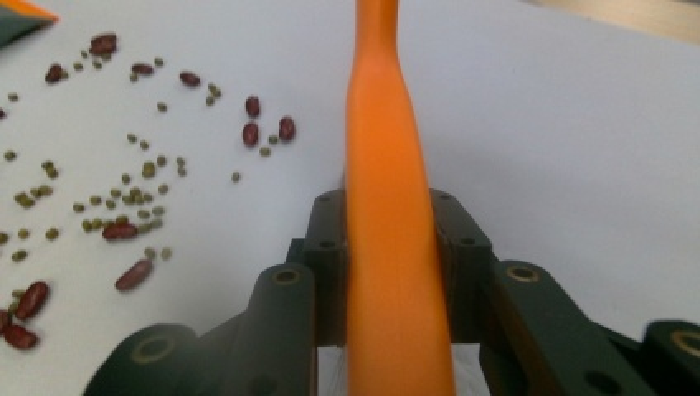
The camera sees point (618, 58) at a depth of 9 in.
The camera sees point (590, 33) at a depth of 10 in.
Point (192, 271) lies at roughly 6 in from the camera.
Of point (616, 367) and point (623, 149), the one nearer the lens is point (616, 367).
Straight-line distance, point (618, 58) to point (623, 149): 3 in.
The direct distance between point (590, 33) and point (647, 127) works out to 4 in.
